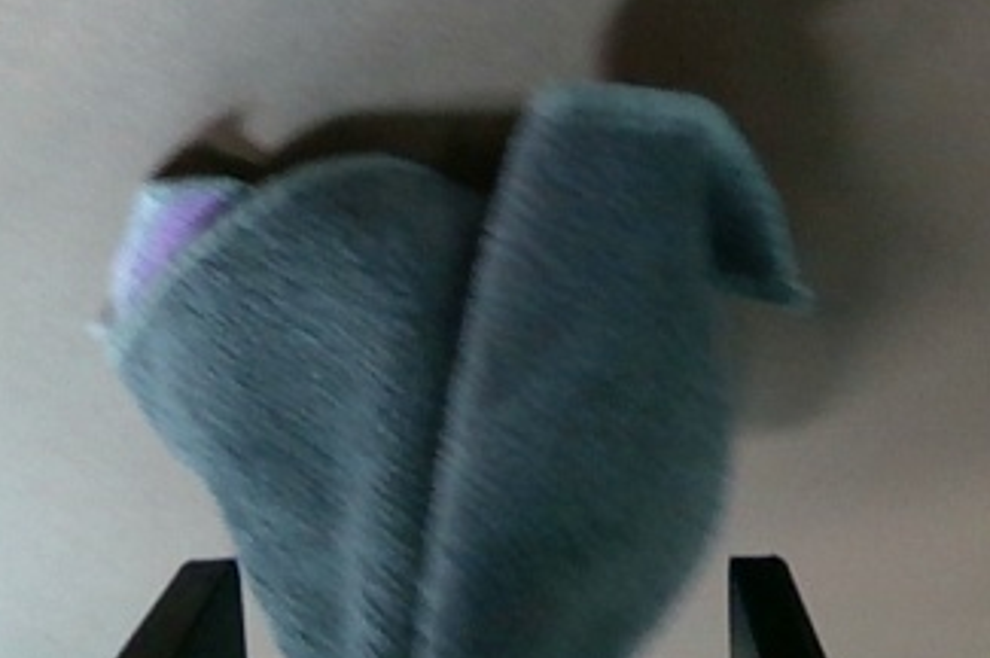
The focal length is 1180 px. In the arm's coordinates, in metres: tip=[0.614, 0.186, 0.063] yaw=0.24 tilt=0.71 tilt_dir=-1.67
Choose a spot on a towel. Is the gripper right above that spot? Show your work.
Towel: pixel (440, 391)
Where the gripper would land: (487, 598)
Offset right in the image ≈ -0.017 m
Offset up in the image ≈ 0.003 m
Image right, in the arm's axes = (cos(yaw), sin(yaw)) = (cos(0.24), sin(0.24)) = (0.971, 0.238)
Image up, in the arm's axes = (-sin(yaw), cos(yaw)) = (-0.238, 0.971)
Move = offset right × image right + offset up × image up = -0.017 × (0.971, 0.238) + 0.003 × (-0.238, 0.971) = (-0.017, -0.001) m
Target = tip + move = (0.614, 0.186) + (-0.017, -0.001) = (0.597, 0.185) m
Length of the move = √((-0.017)² + (-0.001)²) = 0.017 m
Lined up (within 0.02 m)? 0.017 < 0.02, so yes
